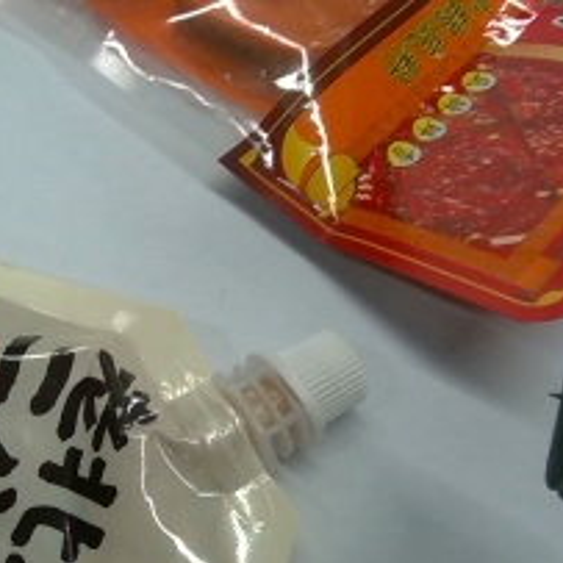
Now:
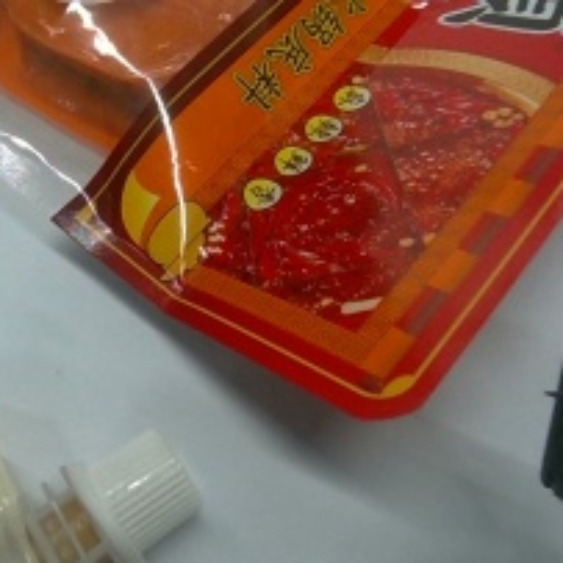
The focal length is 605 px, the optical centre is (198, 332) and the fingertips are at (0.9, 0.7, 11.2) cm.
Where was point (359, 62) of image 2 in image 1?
[483, 52]
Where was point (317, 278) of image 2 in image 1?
[464, 218]
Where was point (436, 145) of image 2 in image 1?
[561, 121]
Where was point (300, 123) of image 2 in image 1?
[434, 99]
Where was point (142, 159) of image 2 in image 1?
[301, 115]
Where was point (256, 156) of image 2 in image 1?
[396, 123]
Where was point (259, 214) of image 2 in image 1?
[402, 170]
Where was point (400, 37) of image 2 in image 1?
[519, 34]
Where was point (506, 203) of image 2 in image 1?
out of view
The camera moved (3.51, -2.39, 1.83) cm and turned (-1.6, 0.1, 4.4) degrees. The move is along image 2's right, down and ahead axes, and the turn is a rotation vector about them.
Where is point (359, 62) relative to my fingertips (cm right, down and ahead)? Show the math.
In image 1: (483, 52)
Lens distortion: small
With the camera's turn undone = (483, 52) rotated by (1.6, -0.1, -4.4) degrees = (462, 10)
Disparity in x = 462 − 359 = 103 px
Pixels from centre = 462 − 198 = 264 px
Depth = (focal length × move right − pixels from centre × move ahead) / disparity = (605 × 3.51 − 264 × 1.83) / 103 = (2123.55 − 483.12) / 103 = 1640.43 / 103 = 15.9 cm
Right of the camera = (x − centre x) × depth / focal length = (359 − 198) × 15.9 / 605 = 4.2 cm
Down from the camera = (y − centre y) × depth / focal length = (62 − 332) × 15.9 / 605 = -7.1 cm
Offset = (right, down, depth) − fingertips = (4.2, -7.1, 15.9) − (0.9, 0.7, 11.2) = (3.3, -7.8, 4.7) cm
Between the fingers? no
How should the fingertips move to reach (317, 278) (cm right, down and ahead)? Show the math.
In image 1: (464, 218)
Lens distortion: small
With the camera's turn undone = (464, 218) rotated by (1.6, -0.1, -4.4) degrees = (454, 180)
Disparity in x = 454 − 317 = 137 px
Pixels from centre = 454 − 198 = 256 px
Depth = (focal length × move right − pixels from centre × move ahead) / disparity = (605 × 3.51 − 256 × 1.83) / 137 = (2123.55 − 468.48) / 137 = 1655.07 / 137 = 12.1 cm
Right of the camera = (x − centre x) × depth / focal length = (317 − 198) × 12.1 / 605 = 2.4 cm
Down from the camera = (y − centre y) × depth / focal length = (278 − 332) × 12.1 / 605 = -1.1 cm
Offset = (right, down, depth) − fingertips = (2.4, -1.1, 12.1) − (0.9, 0.7, 11.2) = (1.5, -1.8, 0.9) cm
Between the fingers? maybe
